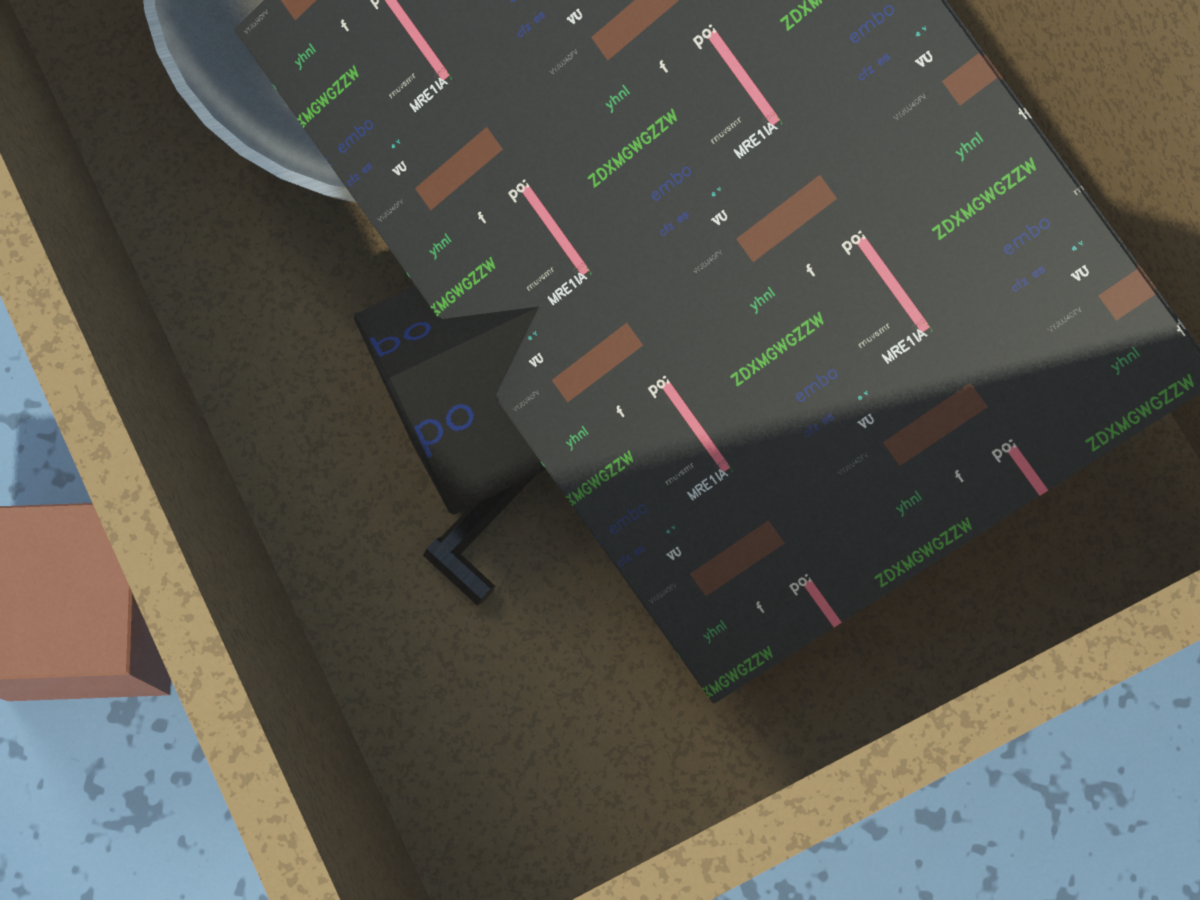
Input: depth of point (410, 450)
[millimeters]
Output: approx. 472 millimeters
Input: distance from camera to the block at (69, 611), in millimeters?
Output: approx. 419 millimeters
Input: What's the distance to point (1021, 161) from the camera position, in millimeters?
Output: approx. 378 millimeters
